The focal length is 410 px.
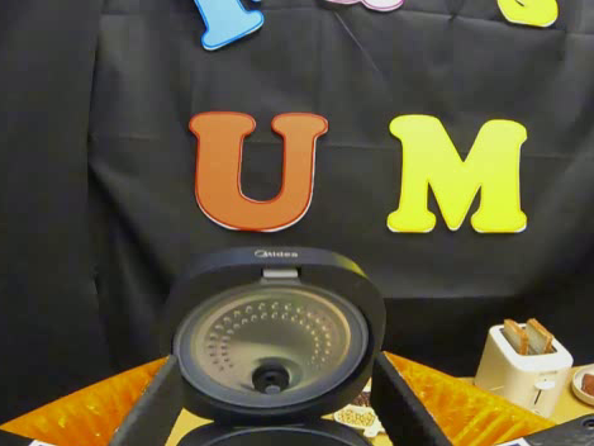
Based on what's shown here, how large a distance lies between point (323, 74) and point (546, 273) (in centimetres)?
78.3

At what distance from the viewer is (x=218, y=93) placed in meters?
0.898

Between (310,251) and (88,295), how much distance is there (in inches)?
31.51

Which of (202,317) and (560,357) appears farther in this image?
(560,357)

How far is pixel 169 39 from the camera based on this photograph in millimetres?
879

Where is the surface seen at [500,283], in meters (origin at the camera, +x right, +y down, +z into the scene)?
(0.494, 0.175, 0.885)

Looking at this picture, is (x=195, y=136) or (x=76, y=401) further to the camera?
(x=195, y=136)

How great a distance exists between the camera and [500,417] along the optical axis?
0.326 ft

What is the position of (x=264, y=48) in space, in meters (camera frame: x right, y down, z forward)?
(-0.078, -0.468, 0.876)

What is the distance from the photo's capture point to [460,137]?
34.46 inches

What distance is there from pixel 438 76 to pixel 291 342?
2.552 ft

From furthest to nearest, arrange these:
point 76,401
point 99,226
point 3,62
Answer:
point 99,226
point 3,62
point 76,401

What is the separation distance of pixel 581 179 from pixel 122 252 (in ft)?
3.901

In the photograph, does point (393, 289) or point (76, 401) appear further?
point (393, 289)

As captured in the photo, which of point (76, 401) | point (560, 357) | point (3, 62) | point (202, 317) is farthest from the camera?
point (3, 62)

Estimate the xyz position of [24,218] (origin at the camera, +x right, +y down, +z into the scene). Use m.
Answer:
(-0.607, 0.003, 0.756)

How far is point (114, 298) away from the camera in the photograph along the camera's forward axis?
38.69 inches

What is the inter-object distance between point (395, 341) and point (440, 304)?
0.483 ft

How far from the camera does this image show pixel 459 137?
87.6 centimetres

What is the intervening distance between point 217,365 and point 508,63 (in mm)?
962

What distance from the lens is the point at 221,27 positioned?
0.869 m

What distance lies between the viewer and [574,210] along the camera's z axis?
0.838 metres

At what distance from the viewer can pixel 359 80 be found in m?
0.876
